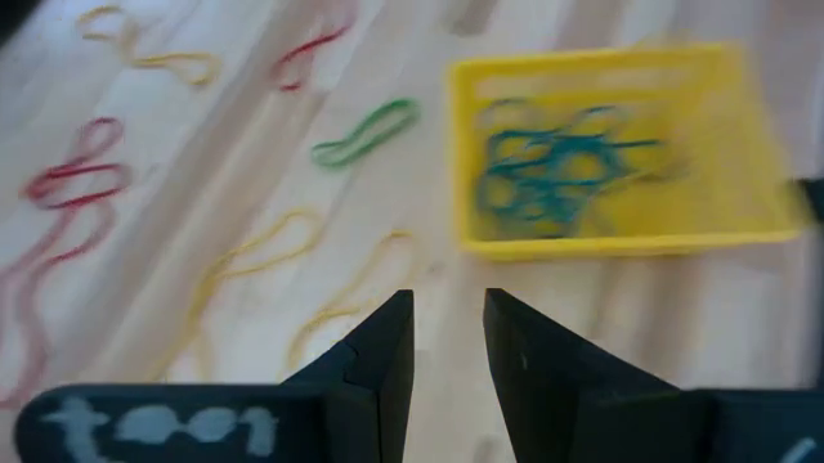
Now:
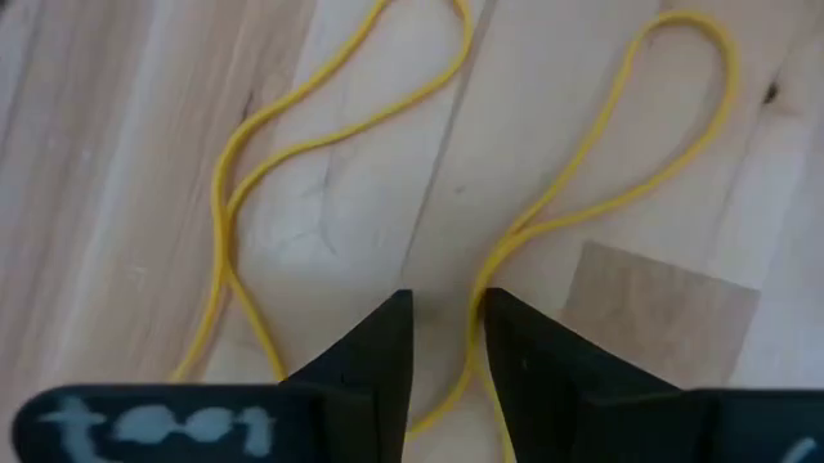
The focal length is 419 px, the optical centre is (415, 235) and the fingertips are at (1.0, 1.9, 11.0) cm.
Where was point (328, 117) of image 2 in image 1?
[255, 257]
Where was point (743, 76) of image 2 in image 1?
[421, 261]
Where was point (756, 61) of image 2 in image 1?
[427, 255]
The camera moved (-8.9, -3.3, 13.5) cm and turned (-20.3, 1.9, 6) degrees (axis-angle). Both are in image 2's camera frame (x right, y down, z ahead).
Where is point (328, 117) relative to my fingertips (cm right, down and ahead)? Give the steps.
Same point in image 1: (255, 257)
Lens distortion: small
Without the rotation = (255, 257) rotated by (20.3, -1.9, -6) degrees = (227, 123)
Disparity in x = 227 - 328 = -101 px
Pixels from centre = 227 - 415 = -188 px
Depth = (focal length · move right - pixels from centre · move ahead) / disparity = (419 · (-8.9) - (-188) · 13.5) / (-101) = (-3729.1 - (-2538)) / (-101) = -1191.1 / (-101) = 11.8 cm
Right of the camera = (x - centre x) · depth / focal length = (328 - 415) · 11.8 / 419 = -2.5 cm
Down from the camera = (y - centre y) · depth / focal length = (117 - 235) · 11.8 / 419 = -3.3 cm
From the fingertips = (right, down, depth) - fingertips = (-2.5, -3.3, 11.8) - (1.0, 1.9, 11.0) = (-3.5, -5.2, 0.8) cm
If I closed now, would that point be between the fingertips? no
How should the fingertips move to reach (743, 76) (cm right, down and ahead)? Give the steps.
Same point in image 1: (421, 261)
Lens distortion: small
Without the rotation = (421, 261) rotated by (20.3, -1.9, -6) degrees = (402, 109)
Disparity in x = 402 - 743 = -341 px
Pixels from centre = 402 - 415 = -13 px
Depth = (focal length · move right - pixels from centre · move ahead) / disparity = (419 · (-8.9) - (-13) · 13.5) / (-341) = (-3729.1 - (-175.5)) / (-341) = -3553.6 / (-341) = 10.4 cm
Right of the camera ≈ 8.3 cm
Down from the camera ≈ -4.0 cm
From the fingertips = (right, down, depth) - fingertips = (8.3, -4.0, 10.4) - (1.0, 1.9, 11.0) = (7.3, -5.9, -0.6) cm
If I closed now, would that point be between the fingertips? no
